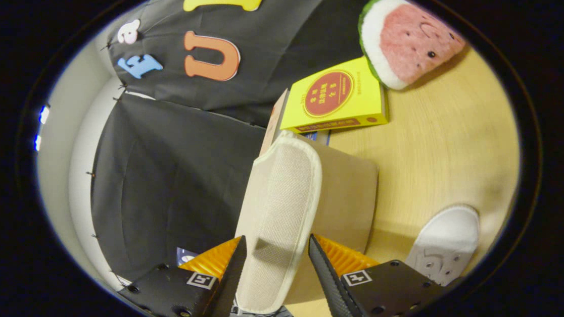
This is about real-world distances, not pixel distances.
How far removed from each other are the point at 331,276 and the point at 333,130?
1.208 feet

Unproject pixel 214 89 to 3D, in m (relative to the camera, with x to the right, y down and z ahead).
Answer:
(-0.356, -0.422, 0.734)

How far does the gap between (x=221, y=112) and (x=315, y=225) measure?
37.90 inches

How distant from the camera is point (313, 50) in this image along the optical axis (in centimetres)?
41.7

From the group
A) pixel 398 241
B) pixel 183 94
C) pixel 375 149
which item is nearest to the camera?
pixel 398 241

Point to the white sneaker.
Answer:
[450, 242]

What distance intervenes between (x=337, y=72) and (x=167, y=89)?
1.027m

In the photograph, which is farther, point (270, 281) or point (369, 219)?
point (369, 219)

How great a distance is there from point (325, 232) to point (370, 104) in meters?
0.233

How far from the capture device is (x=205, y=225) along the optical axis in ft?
3.010

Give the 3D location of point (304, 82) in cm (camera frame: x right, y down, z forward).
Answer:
(6.1, -23.6, 39.2)

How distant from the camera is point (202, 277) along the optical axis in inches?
2.19

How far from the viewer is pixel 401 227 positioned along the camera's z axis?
14.6cm

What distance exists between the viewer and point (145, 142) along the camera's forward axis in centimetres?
85.1

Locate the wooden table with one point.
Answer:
(437,146)

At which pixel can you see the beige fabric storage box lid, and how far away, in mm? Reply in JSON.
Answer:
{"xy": [281, 216], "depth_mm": 133}

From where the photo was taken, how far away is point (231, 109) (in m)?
0.874

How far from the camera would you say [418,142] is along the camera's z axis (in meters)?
0.165

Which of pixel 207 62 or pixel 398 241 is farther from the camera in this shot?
pixel 207 62

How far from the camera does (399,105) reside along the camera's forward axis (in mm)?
211
